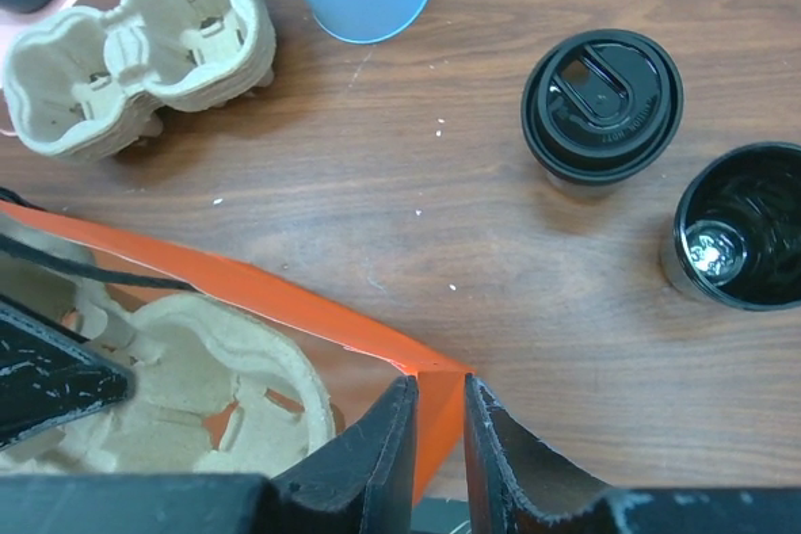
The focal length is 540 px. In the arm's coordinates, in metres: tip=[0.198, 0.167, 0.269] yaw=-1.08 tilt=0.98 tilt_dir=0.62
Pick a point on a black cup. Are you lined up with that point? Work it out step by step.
Black cup: pixel (603, 95)
Going straight down, the gripper lands at: (509, 380)
Gap right in the picture ≈ 0.063 m
Gap up in the picture ≈ 0.158 m
Picture right, in the arm's axes = (cos(yaw), sin(yaw)) = (cos(-1.08), sin(-1.08)) = (0.471, -0.882)
Picture up, in the arm's axes = (-sin(yaw), cos(yaw)) = (0.882, 0.471)
Move = gap right × picture right + gap up × picture up = 0.063 × (0.471, -0.882) + 0.158 × (0.882, 0.471) = (0.169, 0.019) m
Goal = tip + move = (0.198, 0.167) + (0.169, 0.019) = (0.367, 0.186) m
Length of the move = √(0.169² + 0.019²) = 0.170 m
Lined up (within 0.02 m)? 0.170 ≥ 0.02, so no
